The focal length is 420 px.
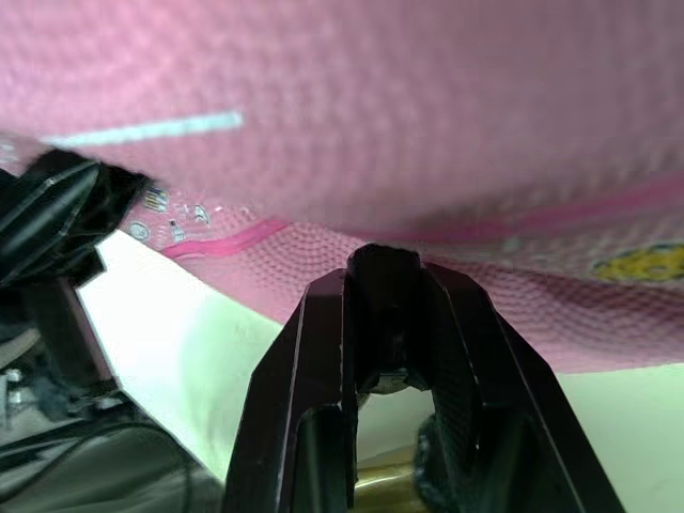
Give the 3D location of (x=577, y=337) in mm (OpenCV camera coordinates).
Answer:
(55, 20, 97)

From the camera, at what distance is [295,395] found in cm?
6.1

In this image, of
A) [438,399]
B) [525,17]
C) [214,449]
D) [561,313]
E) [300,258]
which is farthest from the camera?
[214,449]

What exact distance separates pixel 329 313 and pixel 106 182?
6.5 cm

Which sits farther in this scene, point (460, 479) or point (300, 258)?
point (300, 258)

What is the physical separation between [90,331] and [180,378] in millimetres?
252

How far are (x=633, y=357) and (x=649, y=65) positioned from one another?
0.213 ft

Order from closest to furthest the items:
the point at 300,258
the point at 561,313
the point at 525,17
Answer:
the point at 525,17 → the point at 561,313 → the point at 300,258

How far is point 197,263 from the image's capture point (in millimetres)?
138

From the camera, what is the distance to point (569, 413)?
0.060 meters

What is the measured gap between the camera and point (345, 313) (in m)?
0.073

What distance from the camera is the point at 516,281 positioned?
102 mm

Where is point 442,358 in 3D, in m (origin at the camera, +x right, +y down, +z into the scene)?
(0.018, 0.019, 0.074)

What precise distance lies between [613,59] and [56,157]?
104 mm

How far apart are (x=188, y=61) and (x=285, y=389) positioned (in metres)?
0.051

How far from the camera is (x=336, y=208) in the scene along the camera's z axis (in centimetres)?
6.8

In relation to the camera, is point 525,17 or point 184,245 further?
point 184,245

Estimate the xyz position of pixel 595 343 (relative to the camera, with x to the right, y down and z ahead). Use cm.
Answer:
(5.9, 2.1, 9.5)

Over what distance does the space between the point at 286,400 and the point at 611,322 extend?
74 mm

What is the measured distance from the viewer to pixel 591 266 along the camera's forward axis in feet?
0.229

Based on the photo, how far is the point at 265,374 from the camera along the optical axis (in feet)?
0.214

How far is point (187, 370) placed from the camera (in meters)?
0.355

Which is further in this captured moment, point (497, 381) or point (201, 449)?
point (201, 449)
